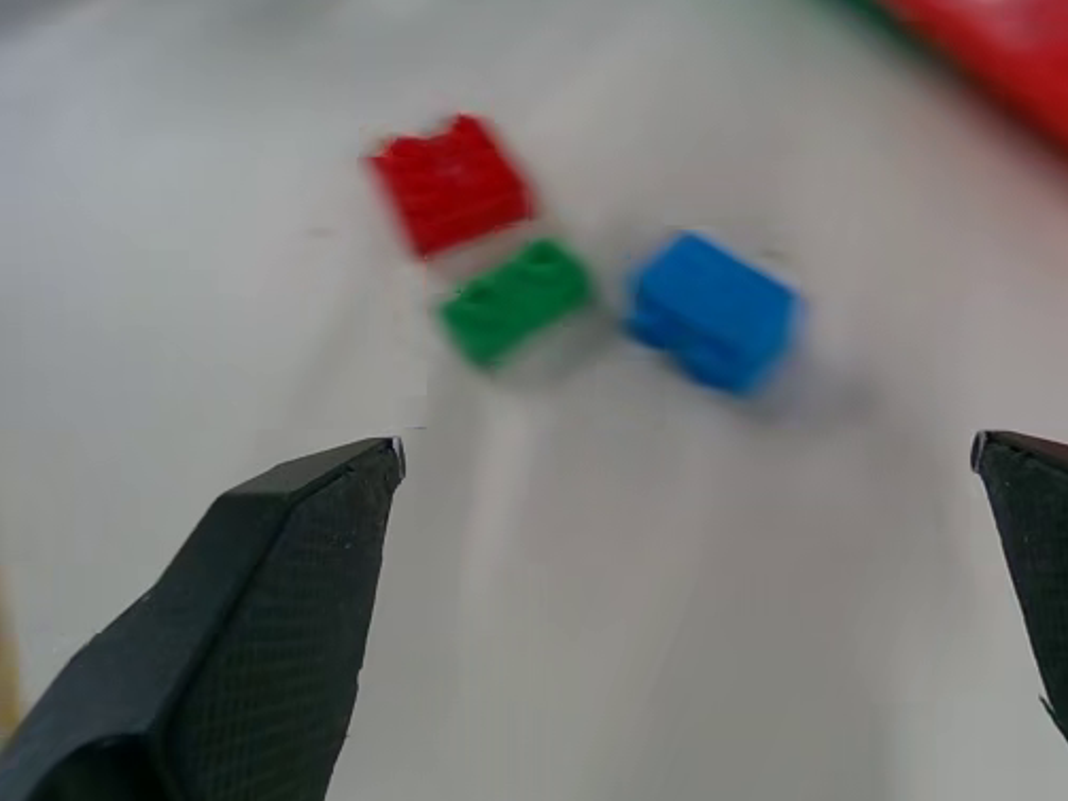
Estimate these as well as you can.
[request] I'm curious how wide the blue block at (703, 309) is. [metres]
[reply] 0.035 metres or so.
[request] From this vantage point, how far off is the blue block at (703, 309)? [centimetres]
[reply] Approximately 17.2 centimetres.
